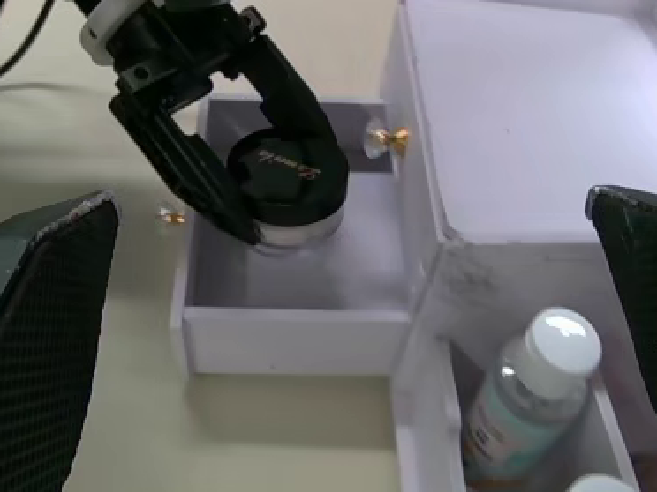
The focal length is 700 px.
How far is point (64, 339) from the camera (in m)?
0.079
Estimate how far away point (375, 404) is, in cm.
29.8
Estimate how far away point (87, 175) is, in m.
0.380
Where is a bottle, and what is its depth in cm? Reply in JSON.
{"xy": [536, 388], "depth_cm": 22.0}
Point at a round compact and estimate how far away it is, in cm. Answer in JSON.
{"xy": [292, 180], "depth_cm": 29.4}
